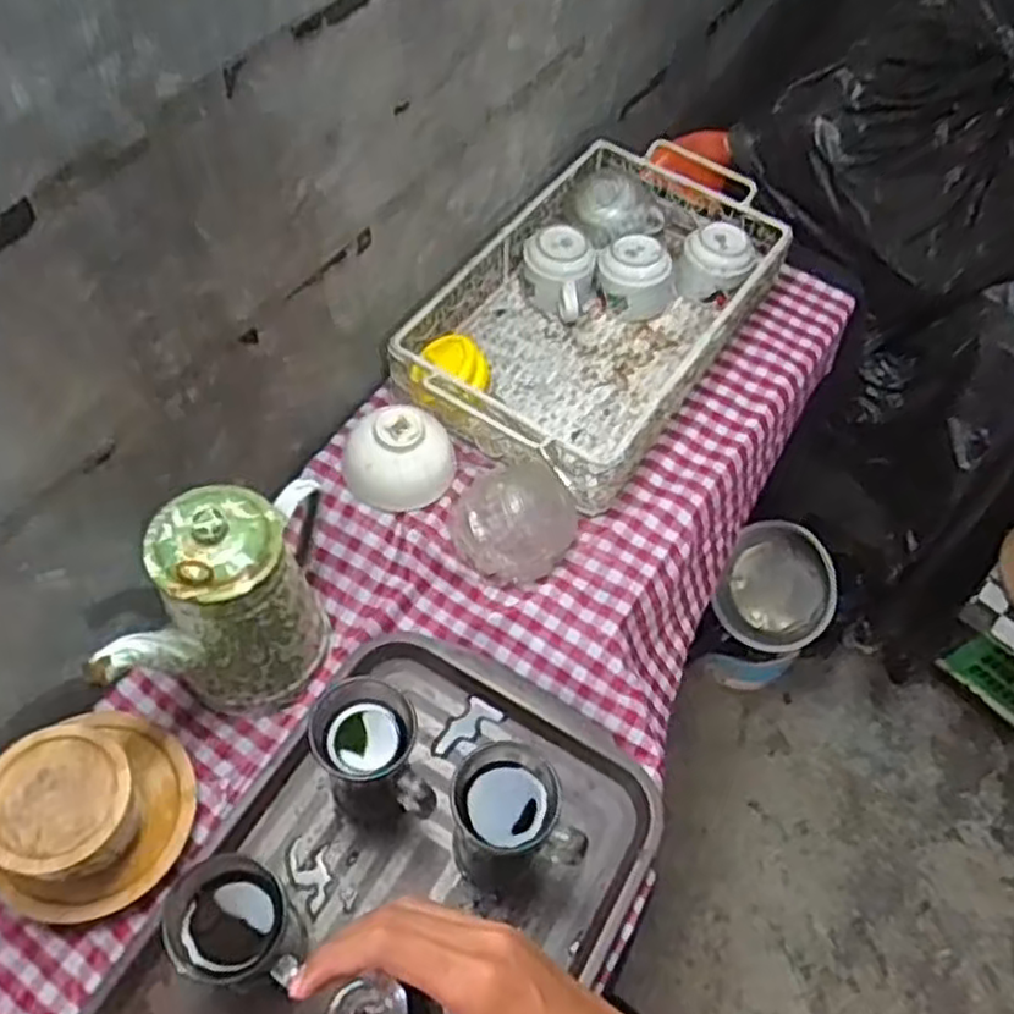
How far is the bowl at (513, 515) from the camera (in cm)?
81.5
